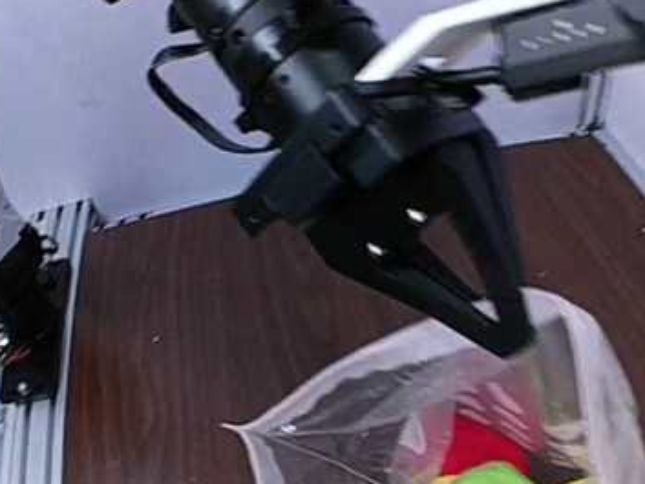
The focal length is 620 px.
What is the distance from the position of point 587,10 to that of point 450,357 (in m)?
0.151

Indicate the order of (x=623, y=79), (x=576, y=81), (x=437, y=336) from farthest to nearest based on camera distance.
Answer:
1. (x=623, y=79)
2. (x=437, y=336)
3. (x=576, y=81)

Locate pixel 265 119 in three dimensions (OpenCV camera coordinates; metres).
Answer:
(-0.021, -0.045, 0.228)

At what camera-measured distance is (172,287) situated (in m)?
0.676

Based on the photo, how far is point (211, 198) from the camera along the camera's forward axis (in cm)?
85.0

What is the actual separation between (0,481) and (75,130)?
433 millimetres

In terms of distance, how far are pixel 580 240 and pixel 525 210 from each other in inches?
2.99

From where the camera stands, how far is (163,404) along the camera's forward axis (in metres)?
0.566

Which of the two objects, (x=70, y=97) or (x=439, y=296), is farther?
(x=70, y=97)

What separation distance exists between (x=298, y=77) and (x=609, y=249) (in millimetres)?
547

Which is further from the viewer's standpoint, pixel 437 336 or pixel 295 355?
pixel 295 355

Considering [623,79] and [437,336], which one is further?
[623,79]

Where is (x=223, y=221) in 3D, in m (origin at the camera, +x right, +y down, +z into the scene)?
(-0.119, -0.025, 0.747)

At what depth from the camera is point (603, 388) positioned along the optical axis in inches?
7.70

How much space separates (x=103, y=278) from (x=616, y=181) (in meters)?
0.643

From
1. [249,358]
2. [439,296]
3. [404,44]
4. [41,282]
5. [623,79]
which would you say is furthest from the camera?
[623,79]

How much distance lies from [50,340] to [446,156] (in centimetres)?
56.1

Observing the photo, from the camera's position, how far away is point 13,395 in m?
0.581

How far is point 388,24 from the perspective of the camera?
2.392 ft

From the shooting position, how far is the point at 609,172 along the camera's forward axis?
0.746 meters

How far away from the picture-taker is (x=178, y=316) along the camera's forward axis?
64.5 cm

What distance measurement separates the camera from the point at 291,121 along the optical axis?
217mm

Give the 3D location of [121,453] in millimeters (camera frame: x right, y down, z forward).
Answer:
(-190, 189, 531)
